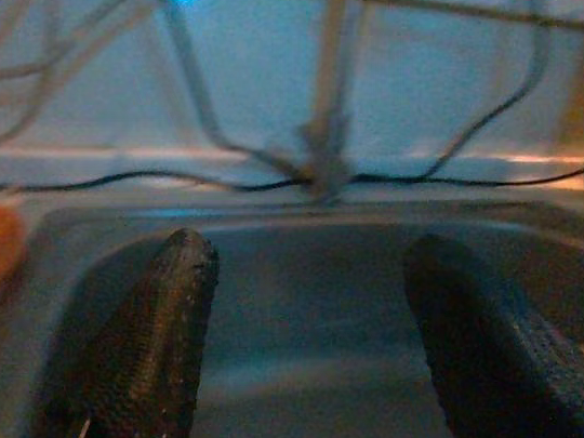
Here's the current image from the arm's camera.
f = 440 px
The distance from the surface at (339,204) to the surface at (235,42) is 18.6 cm.
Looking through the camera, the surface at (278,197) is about 45.1 cm away.
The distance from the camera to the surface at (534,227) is 45.8 cm.
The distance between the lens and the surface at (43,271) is 28.0 cm.
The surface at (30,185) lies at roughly 39.4 cm from the camera.
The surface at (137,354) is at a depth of 6.2 cm.
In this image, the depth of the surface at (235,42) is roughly 40.9 cm.
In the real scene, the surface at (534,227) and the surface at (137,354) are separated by 48.0 cm, point to point.
